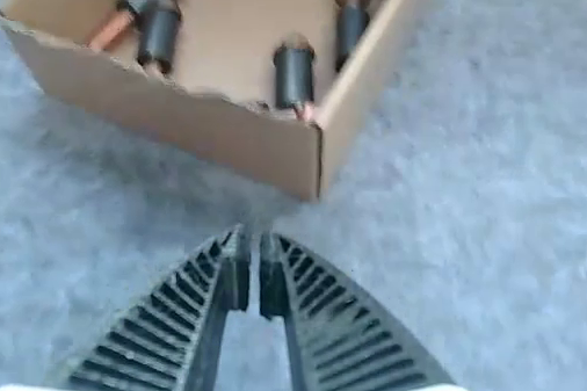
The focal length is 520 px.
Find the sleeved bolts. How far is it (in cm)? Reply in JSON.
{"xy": [291, 74], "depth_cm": 23.3}
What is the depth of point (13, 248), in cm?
20.4
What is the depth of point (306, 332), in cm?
9.4
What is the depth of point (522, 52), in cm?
26.3
